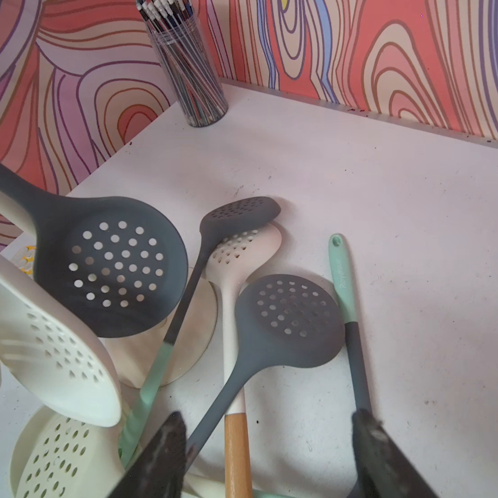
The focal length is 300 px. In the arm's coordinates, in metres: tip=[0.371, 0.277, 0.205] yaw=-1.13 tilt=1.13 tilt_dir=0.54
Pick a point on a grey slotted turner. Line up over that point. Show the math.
Grey slotted turner: at (111, 258)
Going straight down, the gripper lands at: (318, 477)
Error right in the image ≈ -0.137 m
Error up in the image ≈ 0.124 m
Image right, in the arm's axes = (cos(yaw), sin(yaw)) = (cos(-1.13), sin(-1.13)) = (0.427, -0.904)
Image up, in the arm's axes = (-sin(yaw), cos(yaw)) = (0.904, 0.427)
Move = error right × image right + error up × image up = -0.137 × (0.427, -0.904) + 0.124 × (0.904, 0.427) = (0.054, 0.177) m
New position = tip + move = (0.371, 0.277) + (0.054, 0.177) = (0.425, 0.454) m
Distance to move = √(0.054² + 0.177²) = 0.185 m
Lined up already (within 0.02 m)? 0.185 ≥ 0.02, so no
